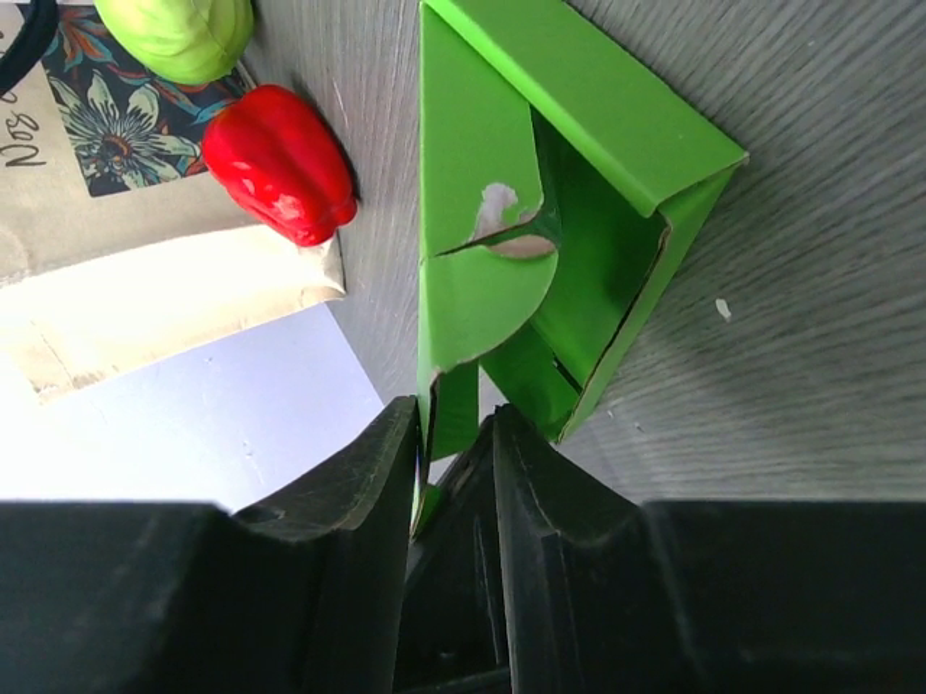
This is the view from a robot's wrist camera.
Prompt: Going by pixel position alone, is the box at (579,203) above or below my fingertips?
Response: In the camera image, the box at (579,203) is above the fingertips.

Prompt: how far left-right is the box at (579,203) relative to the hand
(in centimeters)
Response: About 2.9 cm right.

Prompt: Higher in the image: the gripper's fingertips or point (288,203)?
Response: Point (288,203) is higher in the image.

